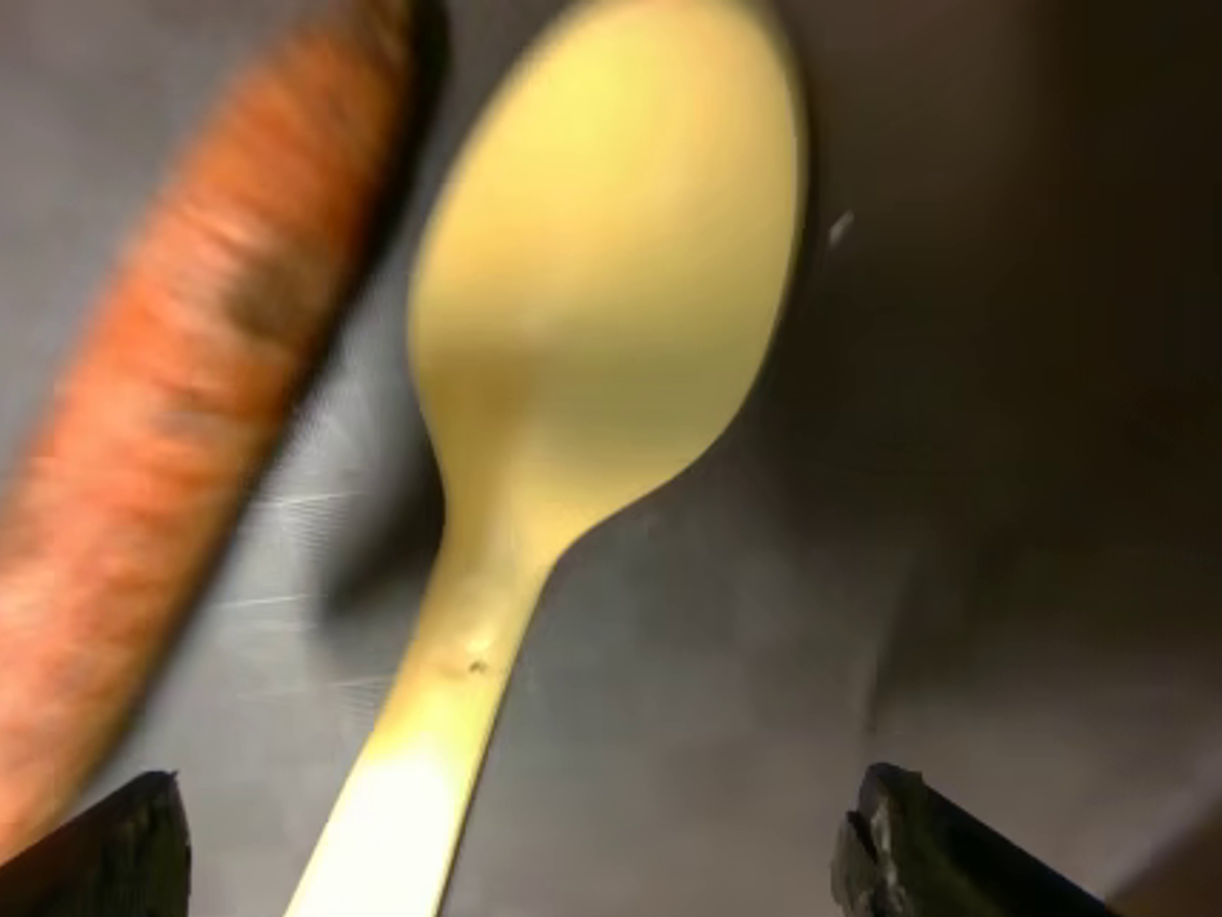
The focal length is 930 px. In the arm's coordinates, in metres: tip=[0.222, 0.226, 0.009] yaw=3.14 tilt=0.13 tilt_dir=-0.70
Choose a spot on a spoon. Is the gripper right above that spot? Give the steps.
Spoon: at (609, 244)
Going straight down, the gripper lands at: (518, 735)
Error right in the image ≈ 0.009 m
Error up in the image ≈ 0.059 m
Image right, in the arm's axes = (cos(yaw), sin(yaw)) = (cos(3.14), sin(3.14)) = (-1.000, 0.002)
Image up, in the arm's axes = (-sin(yaw), cos(yaw)) = (-0.002, -1.000)
Move = error right × image right + error up × image up = 0.009 × (-1.000, 0.002) + 0.059 × (-0.002, -1.000) = (-0.009, -0.059) m
New position = tip + move = (0.222, 0.226) + (-0.009, -0.059) = (0.213, 0.167) m
Distance to move = √((-0.009)² + (-0.059)²) = 0.060 m
Lined up (within 0.02 m)? 0.060 ≥ 0.02, so no
